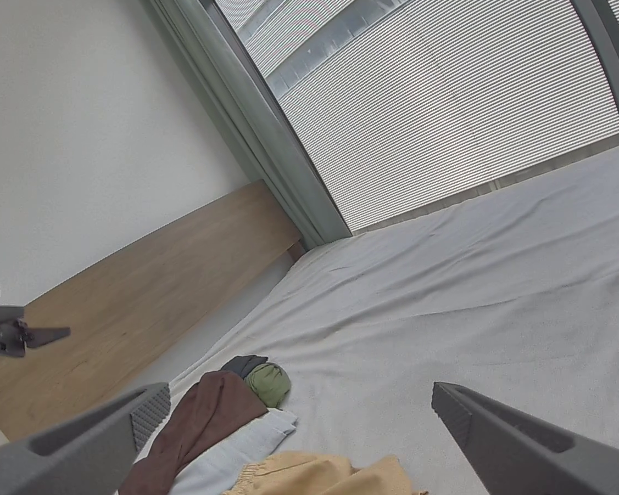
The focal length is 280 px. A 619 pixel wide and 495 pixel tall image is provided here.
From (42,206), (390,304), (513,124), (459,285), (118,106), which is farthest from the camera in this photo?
(118,106)

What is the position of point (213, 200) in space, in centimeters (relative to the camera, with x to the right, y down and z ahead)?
(-46.7, -23.2, 134.3)

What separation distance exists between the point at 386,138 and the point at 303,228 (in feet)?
2.043

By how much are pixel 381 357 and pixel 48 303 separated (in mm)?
971

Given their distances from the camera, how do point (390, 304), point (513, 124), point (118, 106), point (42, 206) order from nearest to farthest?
1. point (390, 304)
2. point (42, 206)
3. point (513, 124)
4. point (118, 106)

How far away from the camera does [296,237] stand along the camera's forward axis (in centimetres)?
153.9

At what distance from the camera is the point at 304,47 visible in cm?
118.2

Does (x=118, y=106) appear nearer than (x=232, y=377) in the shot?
No

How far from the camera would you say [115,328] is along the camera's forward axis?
812 mm

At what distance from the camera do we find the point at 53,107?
83.8 centimetres

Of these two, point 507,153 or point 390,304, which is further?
point 507,153

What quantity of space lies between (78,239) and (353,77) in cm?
129.4

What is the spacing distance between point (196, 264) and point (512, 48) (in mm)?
1492

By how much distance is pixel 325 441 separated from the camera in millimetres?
401

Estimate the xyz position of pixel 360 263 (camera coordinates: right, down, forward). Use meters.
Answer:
(0.186, 0.057, 1.032)

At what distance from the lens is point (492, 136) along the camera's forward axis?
0.980 metres

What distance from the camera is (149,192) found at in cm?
110.2

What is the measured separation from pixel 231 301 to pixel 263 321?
30.4 centimetres

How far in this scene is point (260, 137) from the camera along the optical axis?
4.365ft

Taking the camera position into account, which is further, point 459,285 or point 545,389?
point 459,285

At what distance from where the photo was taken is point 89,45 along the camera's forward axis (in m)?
0.984

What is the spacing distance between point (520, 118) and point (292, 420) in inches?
49.05

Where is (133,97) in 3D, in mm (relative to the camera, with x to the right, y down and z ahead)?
(-846, -721, 1133)
